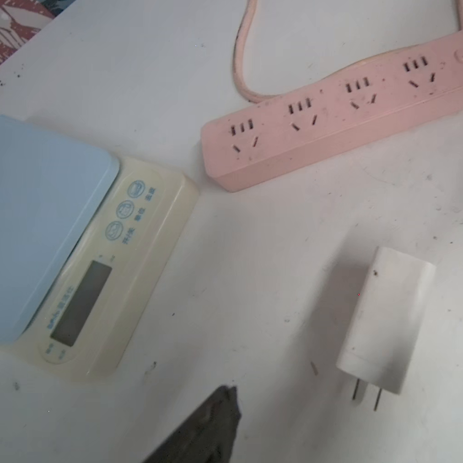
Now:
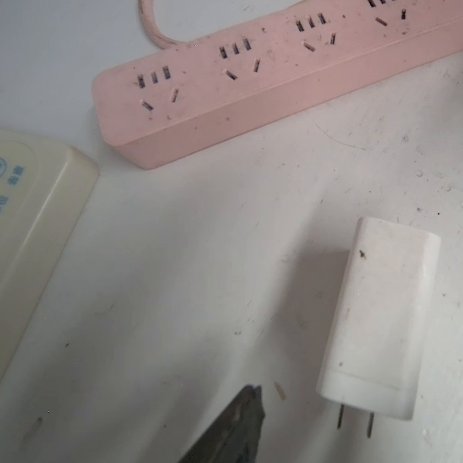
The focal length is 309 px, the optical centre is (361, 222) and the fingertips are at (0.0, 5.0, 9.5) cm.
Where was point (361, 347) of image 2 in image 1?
[368, 339]
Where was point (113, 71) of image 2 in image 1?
[214, 122]
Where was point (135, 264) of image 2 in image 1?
[220, 262]
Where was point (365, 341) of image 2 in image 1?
[371, 335]
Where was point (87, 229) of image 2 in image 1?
[190, 233]
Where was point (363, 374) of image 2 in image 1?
[367, 357]
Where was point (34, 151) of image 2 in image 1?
[161, 177]
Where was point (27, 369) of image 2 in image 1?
[148, 327]
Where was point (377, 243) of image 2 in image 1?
[386, 266]
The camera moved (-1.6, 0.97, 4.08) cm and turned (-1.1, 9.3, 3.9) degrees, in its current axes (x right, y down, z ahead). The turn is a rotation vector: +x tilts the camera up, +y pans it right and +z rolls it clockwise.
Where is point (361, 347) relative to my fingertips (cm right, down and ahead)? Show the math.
Same point in image 1: (368, 339)
Lens distortion: small
With the camera's turn undone = (368, 339) rotated by (1.1, -9.3, -3.9) degrees = (326, 334)
Parallax in x = 326 - 361 = -35 px
Pixels from centre = 326 - 361 = -35 px
Depth = (focal length * move right - pixels from centre * move ahead) / parallax = (309 * (-1.6) - (-35) * 4.08) / (-35) = (-494.4 - (-142.8)) / (-35) = -351.6 / (-35) = 10.0 cm
Right of the camera ~ 0.0 cm
Down from the camera ~ 3.8 cm
Offset = (right, down, depth) - fingertips = (0.0, 3.8, 10.0) - (0.0, 5.0, 9.5) = (0.0, -1.2, 0.5) cm
Between the fingers? maybe
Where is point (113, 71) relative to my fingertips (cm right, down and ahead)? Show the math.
Same point in image 1: (214, 122)
Lens distortion: small
With the camera's turn undone = (214, 122) rotated by (1.1, -9.3, -3.9) degrees = (138, 118)
Parallax in y = 118 - 71 = 47 px
Pixels from centre = 118 - 222 = -104 px
Depth = (focal length * move down - pixels from centre * move ahead) / parallax = (309 * 0.97 - (-104) * 4.08) / 47 = (299.73 - (-424.32)) / 47 = 724.05 / 47 = 15.4 cm
Right of the camera ~ -12.4 cm
Down from the camera ~ -7.0 cm
Offset = (right, down, depth) - fingertips = (-12.4, -7.0, 15.4) - (0.0, 5.0, 9.5) = (-12.4, -12.0, 5.9) cm
Between the fingers? no
